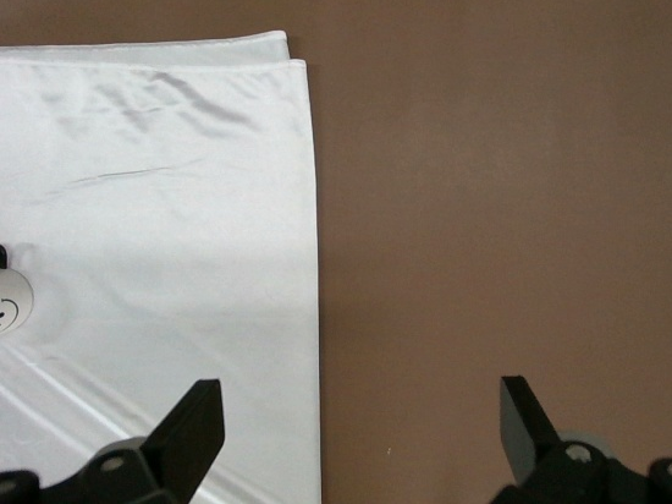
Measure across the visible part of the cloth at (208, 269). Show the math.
True size ≈ 39.7 cm
Edges: (16, 269), (315, 269)
Size in the image = 315 - 16 = 299 px
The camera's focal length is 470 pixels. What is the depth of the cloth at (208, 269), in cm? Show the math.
Depth = focal length × true size / size in the image = 470 × 39.7 / 299 = 62.4 cm
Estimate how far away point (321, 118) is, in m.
0.625
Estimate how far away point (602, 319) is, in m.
0.643
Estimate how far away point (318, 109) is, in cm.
62.5
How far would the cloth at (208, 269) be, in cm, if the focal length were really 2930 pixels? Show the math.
Depth = focal length × true size / size in the image = 2930 × 39.7 / 299 = 389.0 cm
